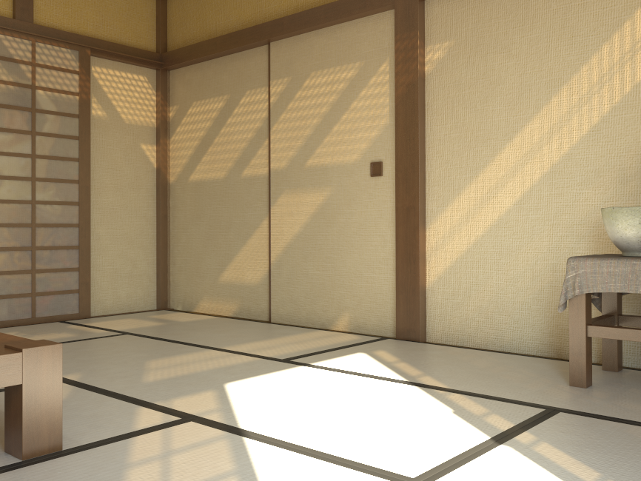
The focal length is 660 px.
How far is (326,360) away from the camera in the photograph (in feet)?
12.0

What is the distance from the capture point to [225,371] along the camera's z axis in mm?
3374

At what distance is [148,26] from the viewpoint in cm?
607

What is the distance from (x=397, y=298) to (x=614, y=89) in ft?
5.99

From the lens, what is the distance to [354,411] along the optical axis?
2618 mm

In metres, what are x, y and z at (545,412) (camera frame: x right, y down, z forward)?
(0.88, 0.67, 2.56)

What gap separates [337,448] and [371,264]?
8.09 feet

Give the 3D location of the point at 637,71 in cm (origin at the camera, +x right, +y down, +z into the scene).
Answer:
(166, -89, 337)

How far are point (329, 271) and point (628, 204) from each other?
84.8 inches

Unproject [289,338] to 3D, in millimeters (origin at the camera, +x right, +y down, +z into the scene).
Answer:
(-208, 651, 4388)

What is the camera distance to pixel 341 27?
4723 mm

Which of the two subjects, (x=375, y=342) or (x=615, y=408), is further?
(x=375, y=342)

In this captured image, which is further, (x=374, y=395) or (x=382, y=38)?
(x=382, y=38)

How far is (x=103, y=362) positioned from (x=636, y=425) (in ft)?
8.75

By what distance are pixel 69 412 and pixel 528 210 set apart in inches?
103

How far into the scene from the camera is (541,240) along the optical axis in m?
3.74

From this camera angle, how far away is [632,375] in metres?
3.19

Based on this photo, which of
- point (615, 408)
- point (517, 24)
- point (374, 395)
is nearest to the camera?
point (615, 408)

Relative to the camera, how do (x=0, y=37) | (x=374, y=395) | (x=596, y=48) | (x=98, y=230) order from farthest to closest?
1. (x=98, y=230)
2. (x=0, y=37)
3. (x=596, y=48)
4. (x=374, y=395)

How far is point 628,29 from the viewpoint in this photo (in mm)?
3396

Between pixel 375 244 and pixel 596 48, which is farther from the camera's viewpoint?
pixel 375 244

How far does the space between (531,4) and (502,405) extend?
2.37m

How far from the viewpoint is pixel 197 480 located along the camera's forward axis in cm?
191
